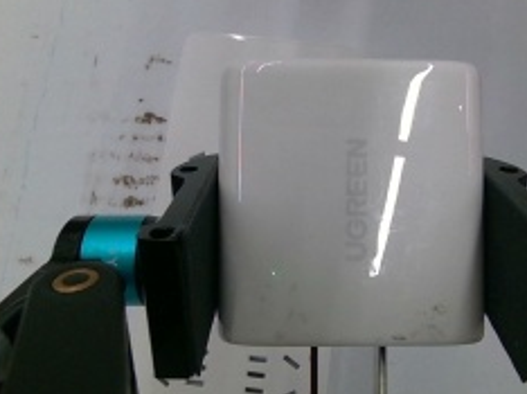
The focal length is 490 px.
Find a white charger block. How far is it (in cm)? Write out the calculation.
Pixel: (350, 140)
Edge pixels: (352, 61), (352, 343)
Size in the image = 343 − 61 = 282 px
True size ≈ 4.5 cm
Depth = focal length × true size / size in the image = 490 × 4.5 / 282 = 7.8 cm
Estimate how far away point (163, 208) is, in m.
0.250
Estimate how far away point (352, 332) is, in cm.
7.8
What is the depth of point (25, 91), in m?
0.265
